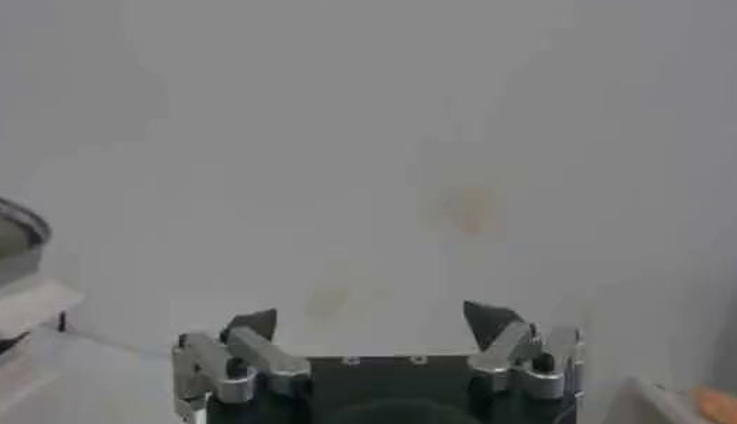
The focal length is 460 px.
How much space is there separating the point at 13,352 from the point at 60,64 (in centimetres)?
46.0

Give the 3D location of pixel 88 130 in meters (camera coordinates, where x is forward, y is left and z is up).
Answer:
(0.639, 0.402, 0.116)

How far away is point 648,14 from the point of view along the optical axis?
59.5 cm

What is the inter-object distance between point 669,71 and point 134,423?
778 mm

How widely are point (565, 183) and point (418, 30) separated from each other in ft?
0.93

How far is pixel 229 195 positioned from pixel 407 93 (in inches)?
11.31

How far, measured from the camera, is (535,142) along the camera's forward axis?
62.2 cm

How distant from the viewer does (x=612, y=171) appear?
2.049 feet

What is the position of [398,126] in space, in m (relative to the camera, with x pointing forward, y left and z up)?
(0.625, -0.040, 0.116)

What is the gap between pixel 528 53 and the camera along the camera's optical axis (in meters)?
0.61

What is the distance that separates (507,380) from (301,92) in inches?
21.78

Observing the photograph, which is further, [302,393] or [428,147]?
[428,147]

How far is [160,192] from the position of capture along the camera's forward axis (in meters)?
0.65

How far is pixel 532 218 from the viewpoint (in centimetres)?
63.7

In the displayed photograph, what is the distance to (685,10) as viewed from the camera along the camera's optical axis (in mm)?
594

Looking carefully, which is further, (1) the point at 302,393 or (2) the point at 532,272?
(2) the point at 532,272

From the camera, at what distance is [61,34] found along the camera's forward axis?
0.62m

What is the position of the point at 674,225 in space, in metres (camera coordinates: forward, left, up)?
(0.632, -0.413, -0.018)

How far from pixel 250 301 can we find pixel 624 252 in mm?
525

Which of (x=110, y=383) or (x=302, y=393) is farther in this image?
(x=110, y=383)

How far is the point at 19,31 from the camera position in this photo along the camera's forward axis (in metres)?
0.62
